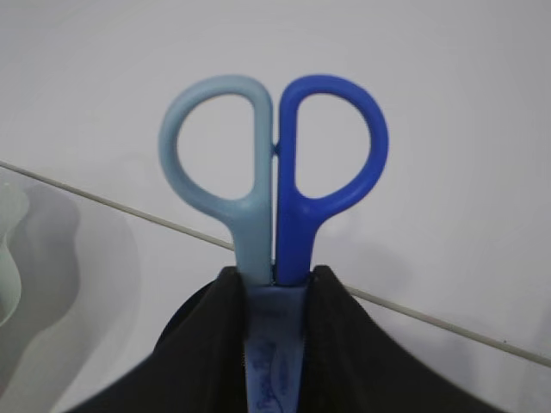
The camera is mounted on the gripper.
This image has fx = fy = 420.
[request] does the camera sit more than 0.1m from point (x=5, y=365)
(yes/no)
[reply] Yes.
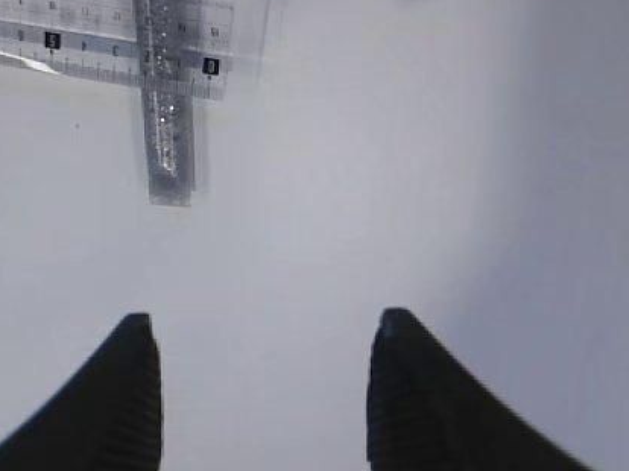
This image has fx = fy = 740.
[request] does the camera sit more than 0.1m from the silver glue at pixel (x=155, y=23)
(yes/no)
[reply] Yes.
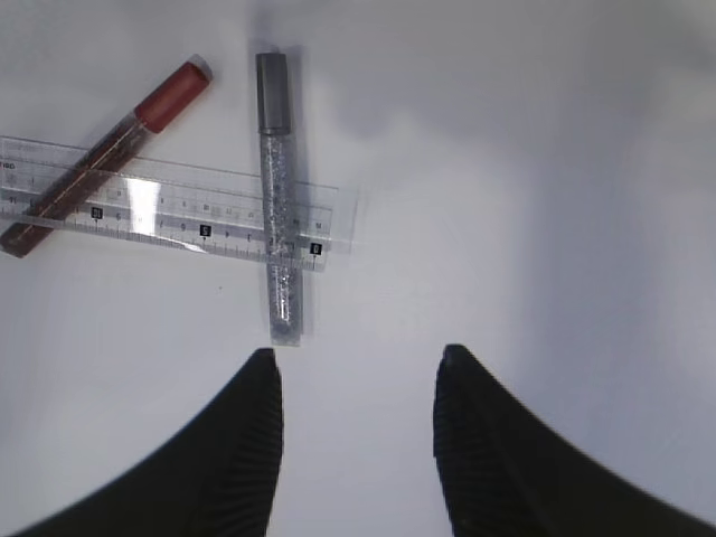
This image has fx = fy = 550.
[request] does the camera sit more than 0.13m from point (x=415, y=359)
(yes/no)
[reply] Yes.
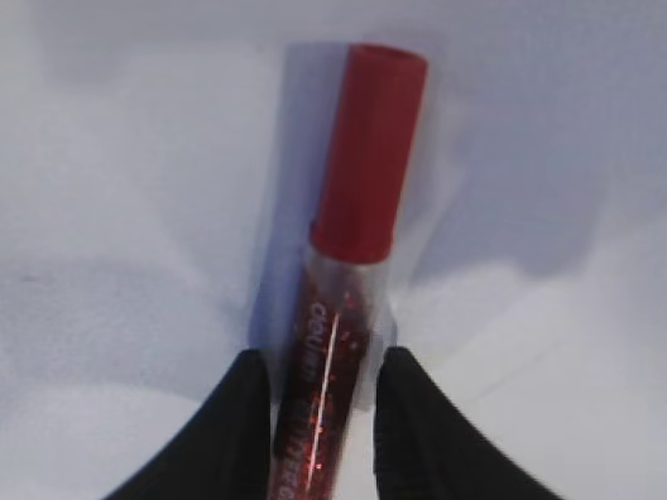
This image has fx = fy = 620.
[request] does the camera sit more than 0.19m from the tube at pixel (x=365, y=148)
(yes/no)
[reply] No.
